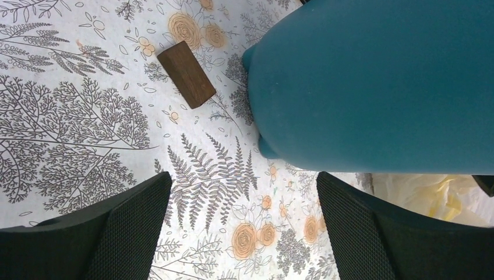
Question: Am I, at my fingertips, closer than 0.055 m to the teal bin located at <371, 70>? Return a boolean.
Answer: False

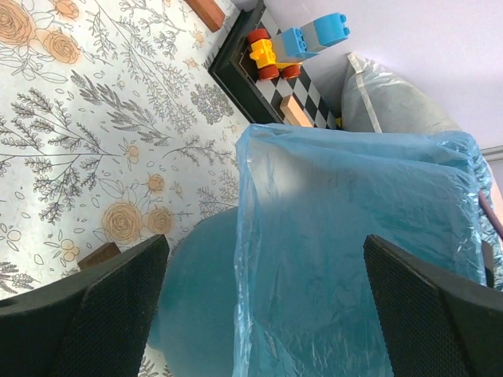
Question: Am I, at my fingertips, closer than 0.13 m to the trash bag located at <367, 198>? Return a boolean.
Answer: True

